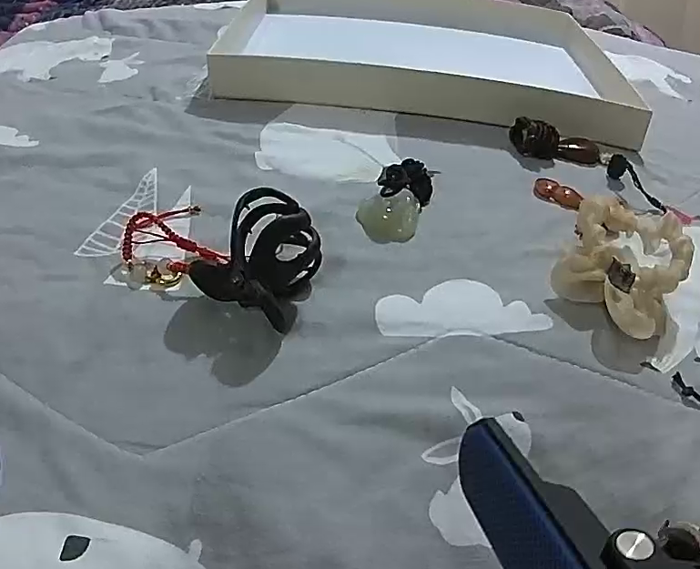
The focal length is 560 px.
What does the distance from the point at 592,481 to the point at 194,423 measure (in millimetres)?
152

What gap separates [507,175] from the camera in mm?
336

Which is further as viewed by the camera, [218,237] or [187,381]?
[218,237]

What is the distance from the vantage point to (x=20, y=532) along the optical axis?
6.04 inches

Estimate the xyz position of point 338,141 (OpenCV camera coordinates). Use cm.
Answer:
(-0.6, -8.9, 34.7)

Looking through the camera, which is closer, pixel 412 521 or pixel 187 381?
pixel 412 521

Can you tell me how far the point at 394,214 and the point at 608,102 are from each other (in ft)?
0.667

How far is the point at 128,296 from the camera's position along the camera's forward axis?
237mm

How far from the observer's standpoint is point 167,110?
369 millimetres

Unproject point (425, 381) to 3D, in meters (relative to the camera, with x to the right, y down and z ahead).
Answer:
(0.031, 0.038, 0.220)

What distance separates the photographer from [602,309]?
0.257m

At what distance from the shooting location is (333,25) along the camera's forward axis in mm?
517

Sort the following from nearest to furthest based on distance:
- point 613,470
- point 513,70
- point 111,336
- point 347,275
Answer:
point 613,470
point 111,336
point 347,275
point 513,70

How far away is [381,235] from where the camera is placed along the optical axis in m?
0.283

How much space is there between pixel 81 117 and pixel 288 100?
0.150 m

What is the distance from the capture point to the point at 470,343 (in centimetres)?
23.6

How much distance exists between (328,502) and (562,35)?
0.539m

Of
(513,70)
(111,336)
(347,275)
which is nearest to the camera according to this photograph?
(111,336)

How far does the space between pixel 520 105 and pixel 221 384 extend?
0.927ft

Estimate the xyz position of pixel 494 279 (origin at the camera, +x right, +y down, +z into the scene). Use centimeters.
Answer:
(7.0, -0.2, 26.6)

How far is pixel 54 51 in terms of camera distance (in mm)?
463

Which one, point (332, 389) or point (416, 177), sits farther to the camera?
point (416, 177)

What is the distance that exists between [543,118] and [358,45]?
0.629ft
